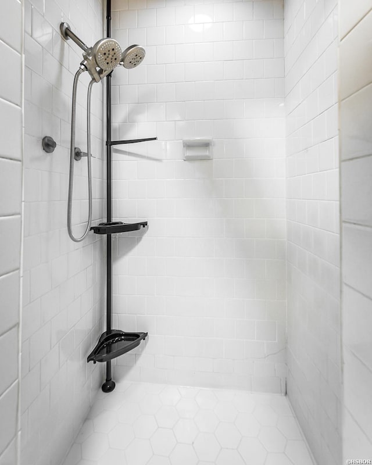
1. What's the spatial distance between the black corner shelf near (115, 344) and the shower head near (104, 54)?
125.9 centimeters
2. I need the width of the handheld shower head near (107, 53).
12.3 centimeters
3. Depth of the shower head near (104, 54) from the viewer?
121.3 centimeters
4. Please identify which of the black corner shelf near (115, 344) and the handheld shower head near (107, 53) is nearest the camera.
The handheld shower head
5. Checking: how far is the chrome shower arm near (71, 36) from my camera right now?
122.2 centimeters
